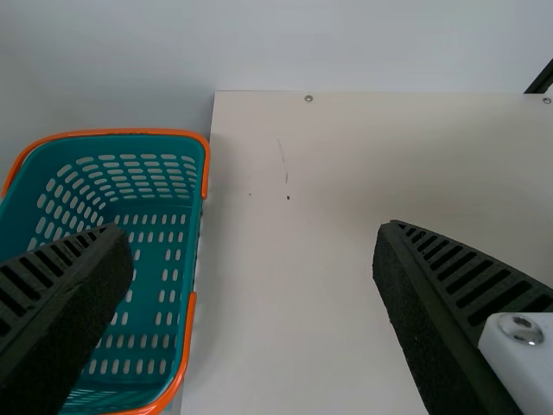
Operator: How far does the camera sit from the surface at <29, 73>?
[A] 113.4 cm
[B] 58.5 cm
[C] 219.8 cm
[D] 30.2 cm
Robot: B
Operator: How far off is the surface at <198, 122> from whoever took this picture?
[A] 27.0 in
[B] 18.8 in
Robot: A
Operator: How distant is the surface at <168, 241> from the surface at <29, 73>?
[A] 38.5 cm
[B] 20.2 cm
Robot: A
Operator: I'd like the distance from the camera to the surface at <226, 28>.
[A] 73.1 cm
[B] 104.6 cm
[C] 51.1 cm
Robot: C
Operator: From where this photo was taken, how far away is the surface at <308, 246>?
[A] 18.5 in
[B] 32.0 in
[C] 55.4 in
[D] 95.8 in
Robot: A
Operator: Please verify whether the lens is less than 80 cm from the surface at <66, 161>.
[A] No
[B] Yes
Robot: B
